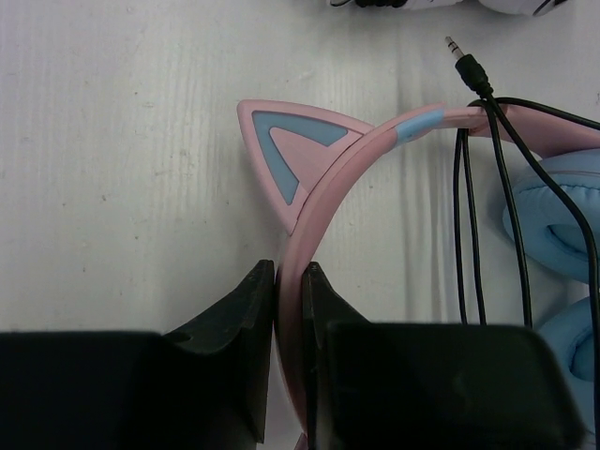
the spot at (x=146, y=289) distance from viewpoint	152 mm
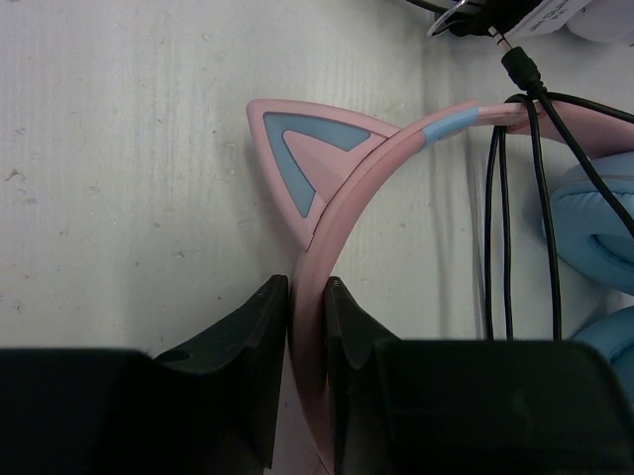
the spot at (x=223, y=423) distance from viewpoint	63 mm
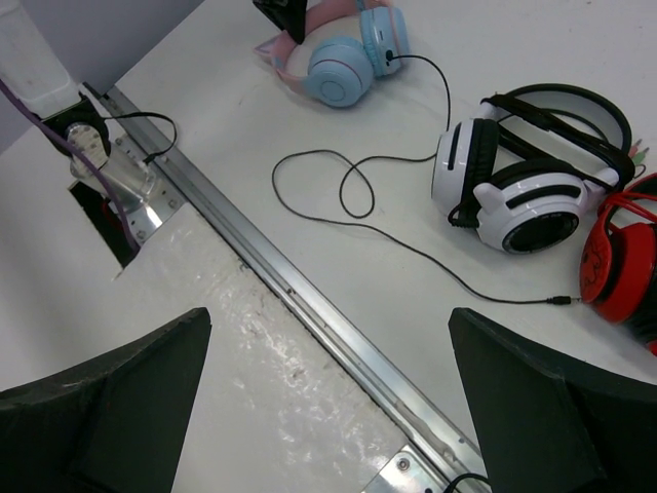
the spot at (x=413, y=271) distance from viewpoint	430 mm
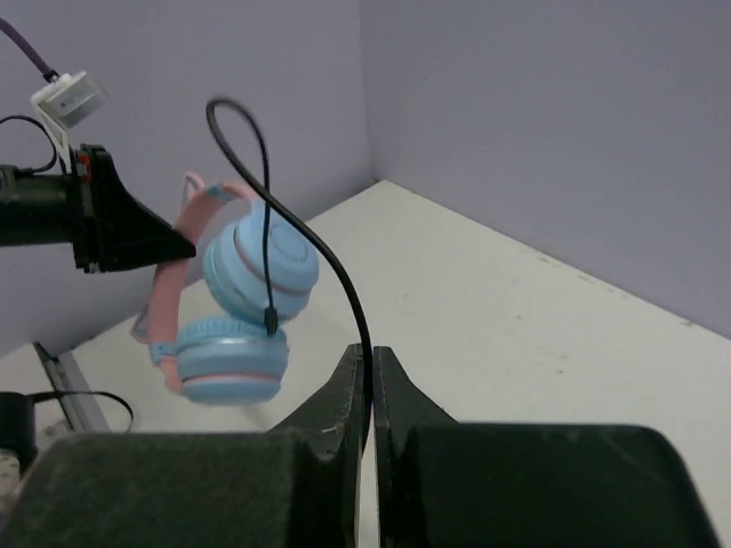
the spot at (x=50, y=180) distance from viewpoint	339 mm
